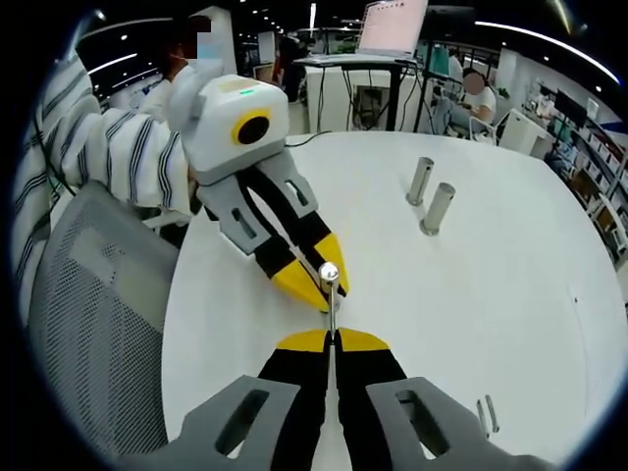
What's the camera's distance to point x=168, y=260? Give it in centimetres. Answer: Measured from the camera, point x=168, y=260 is 20.5 centimeters away.
Checking: how far is point x=354, y=156 from my camera right now? Give it in centimetres. Answer: From where the picture was taken, point x=354, y=156 is about 33.4 centimeters away.
Work out how far point x=380, y=176 is from point x=407, y=89. Give it in centimetres. Answer: Going straight from point x=380, y=176 to point x=407, y=89 covers 172.9 centimeters.
Check if point x=356, y=62 is closer to camera than point x=407, y=89. Return a boolean. Answer: True
